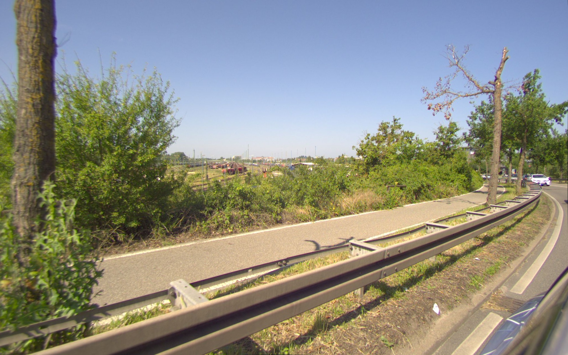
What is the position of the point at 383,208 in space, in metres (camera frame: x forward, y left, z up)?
(10.25, -3.62, -1.16)

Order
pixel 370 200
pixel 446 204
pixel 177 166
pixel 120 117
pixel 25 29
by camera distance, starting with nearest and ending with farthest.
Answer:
pixel 25 29 < pixel 120 117 < pixel 177 166 < pixel 370 200 < pixel 446 204

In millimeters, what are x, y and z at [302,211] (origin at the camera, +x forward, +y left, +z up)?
(7878, -606, -964)

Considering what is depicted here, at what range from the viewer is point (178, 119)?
227 inches

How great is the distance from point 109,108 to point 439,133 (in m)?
32.8

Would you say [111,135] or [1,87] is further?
[111,135]

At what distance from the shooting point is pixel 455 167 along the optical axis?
20.7 meters

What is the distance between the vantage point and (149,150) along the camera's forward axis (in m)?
5.09

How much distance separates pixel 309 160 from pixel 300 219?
296cm

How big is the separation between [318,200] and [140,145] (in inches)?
206

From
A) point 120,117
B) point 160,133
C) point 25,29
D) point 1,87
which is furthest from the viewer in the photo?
point 160,133

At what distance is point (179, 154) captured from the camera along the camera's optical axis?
18.1 ft

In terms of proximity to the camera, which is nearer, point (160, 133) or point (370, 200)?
point (160, 133)

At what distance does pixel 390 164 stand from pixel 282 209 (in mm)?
13614

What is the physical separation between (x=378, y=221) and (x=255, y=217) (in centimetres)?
346

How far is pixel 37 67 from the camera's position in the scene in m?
1.67

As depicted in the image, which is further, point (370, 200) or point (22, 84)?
point (370, 200)

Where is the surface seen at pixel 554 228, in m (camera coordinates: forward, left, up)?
(8.05, -7.51, -1.44)

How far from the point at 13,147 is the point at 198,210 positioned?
331 cm

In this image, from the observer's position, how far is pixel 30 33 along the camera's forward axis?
1644 mm

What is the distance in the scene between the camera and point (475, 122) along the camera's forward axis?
59.1ft

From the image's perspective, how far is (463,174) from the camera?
20.2m

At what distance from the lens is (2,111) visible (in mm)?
3839
